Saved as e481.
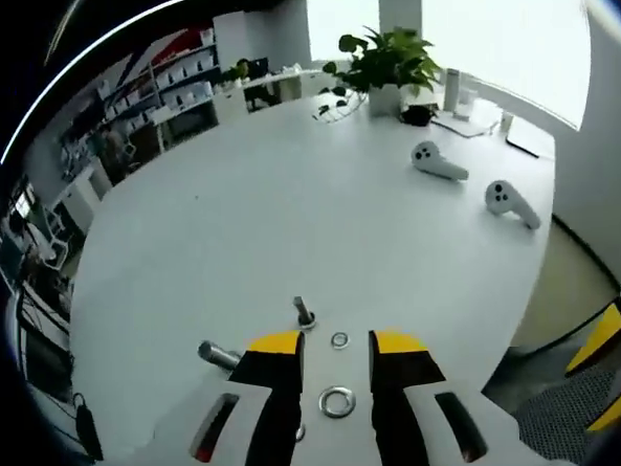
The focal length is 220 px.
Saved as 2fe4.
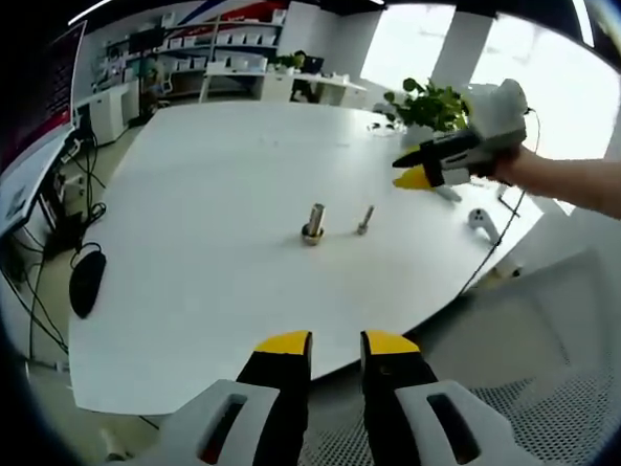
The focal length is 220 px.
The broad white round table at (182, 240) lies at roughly 31.6 cm from the camera.
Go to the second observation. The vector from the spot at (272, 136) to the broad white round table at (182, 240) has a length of 47.4 cm.
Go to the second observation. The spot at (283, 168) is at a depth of 51.9 cm.
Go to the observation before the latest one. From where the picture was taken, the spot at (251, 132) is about 73.2 cm away.
